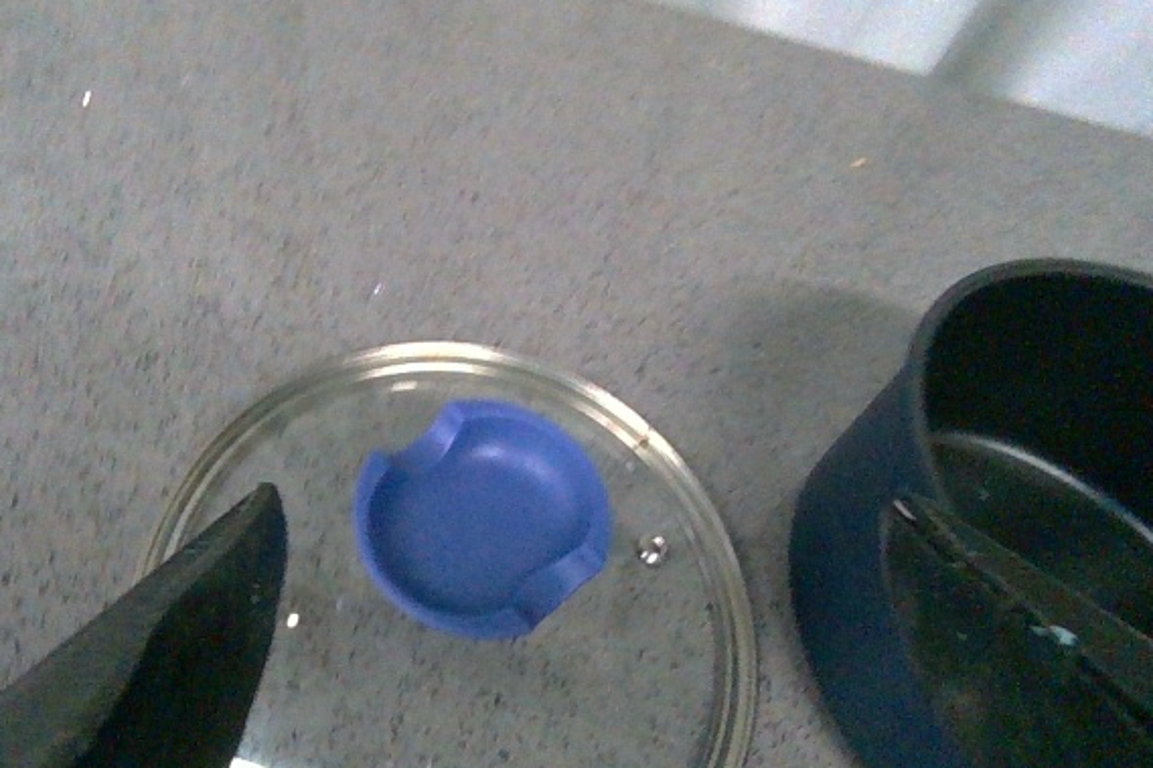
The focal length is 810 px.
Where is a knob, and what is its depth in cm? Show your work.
Position in the image: (487, 515)
Opposite edges: (426, 434), (544, 616)
Size in the image = √((544 − 426)² + (616 − 434)²) = 217 px
Real size ≈ 5.1 cm
Depth = focal length × real size / size in the image = 810 × 5.1 / 217 = 19.0 cm
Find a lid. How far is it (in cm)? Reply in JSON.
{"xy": [467, 663], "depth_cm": 21.4}
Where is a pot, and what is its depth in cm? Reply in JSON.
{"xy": [1002, 521], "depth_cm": 27.9}
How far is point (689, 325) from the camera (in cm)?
31.6
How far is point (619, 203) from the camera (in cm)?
35.9
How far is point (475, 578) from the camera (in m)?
0.180
